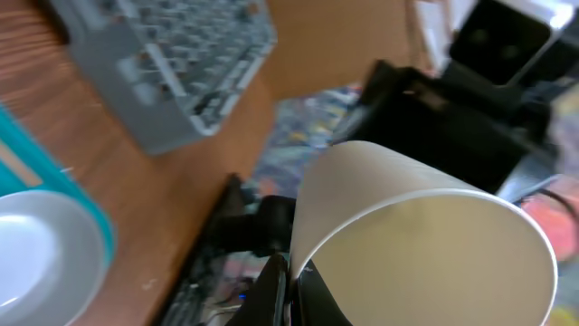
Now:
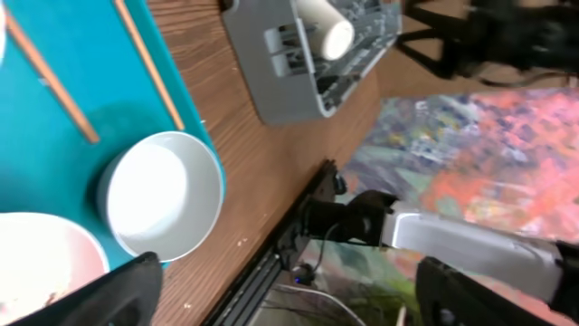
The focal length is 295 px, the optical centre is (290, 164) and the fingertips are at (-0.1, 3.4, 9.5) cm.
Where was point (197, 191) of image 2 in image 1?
[71, 247]
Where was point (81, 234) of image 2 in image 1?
out of view
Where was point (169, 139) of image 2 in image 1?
[15, 202]
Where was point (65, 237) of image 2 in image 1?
out of view
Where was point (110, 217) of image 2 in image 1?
out of view
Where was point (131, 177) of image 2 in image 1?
out of view
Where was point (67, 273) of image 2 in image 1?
out of view
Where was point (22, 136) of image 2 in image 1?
out of view
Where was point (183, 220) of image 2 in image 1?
[61, 284]
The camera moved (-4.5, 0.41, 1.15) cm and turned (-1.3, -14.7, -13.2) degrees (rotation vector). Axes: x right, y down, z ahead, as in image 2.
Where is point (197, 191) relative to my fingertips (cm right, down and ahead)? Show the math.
In image 1: (71, 247)
Lens distortion: small, but the shift is too small to rely on once the turn is undone
Estimated depth ≈ 32.8 cm
Right of the camera = (x − centre x) × depth ÷ focal length = (197 − 290) × 32.8 ÷ 295 = -10.3 cm
Down from the camera = (y − centre y) × depth ÷ focal length = (191 − 164) × 32.8 ÷ 295 = 3.0 cm
Offset = (right, down, depth) − fingertips = (-10.3, 3.0, 32.8) − (-0.1, 3.4, 9.5) = (-10.2, -0.4, 23.3) cm
Between the fingers? no
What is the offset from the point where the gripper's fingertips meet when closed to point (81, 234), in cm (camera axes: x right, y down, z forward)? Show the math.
In image 1: out of view, so can't triangulate
Estimated depth ≈ 21.3 cm
Right of the camera ≈ -15.2 cm
Down from the camera ≈ 5.2 cm
Offset = (right, down, depth) − fingertips = (-15.2, 5.2, 21.3) − (-0.1, 3.4, 9.5) = (-15.1, 1.8, 11.8) cm
Between the fingers? no
